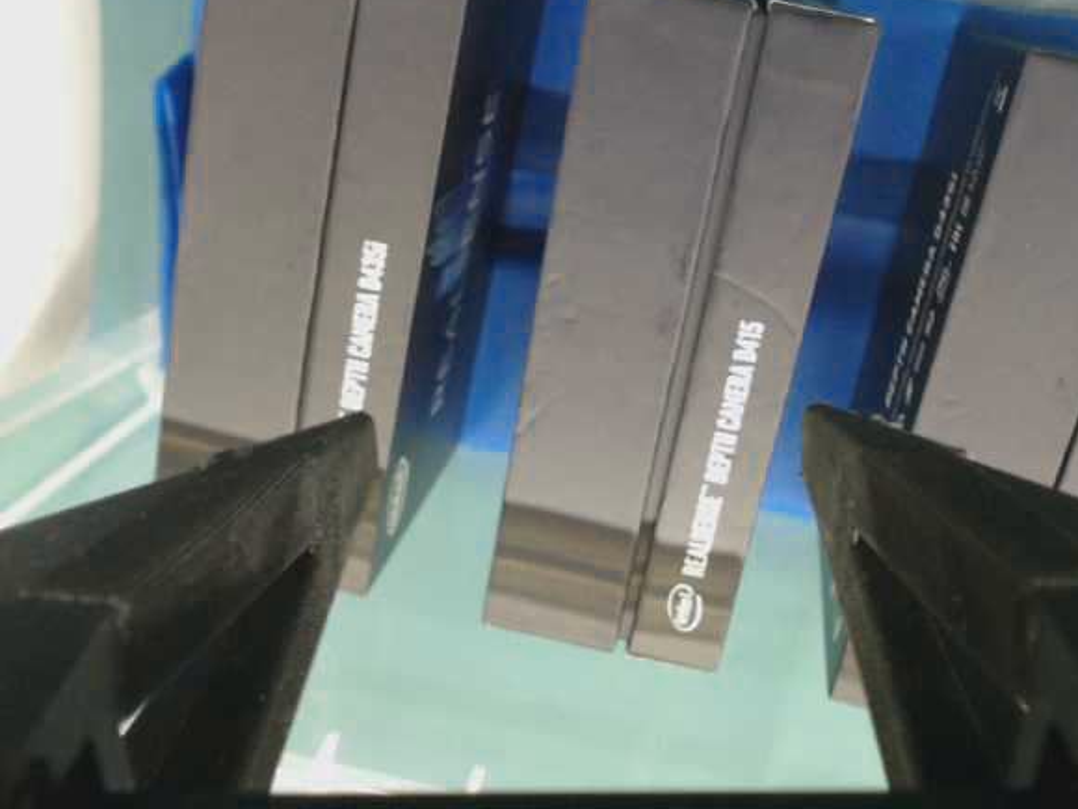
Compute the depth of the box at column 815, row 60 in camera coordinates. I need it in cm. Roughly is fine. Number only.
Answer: 22
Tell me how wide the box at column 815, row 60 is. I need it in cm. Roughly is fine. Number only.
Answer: 2
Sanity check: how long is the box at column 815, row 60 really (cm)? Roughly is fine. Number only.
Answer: 14
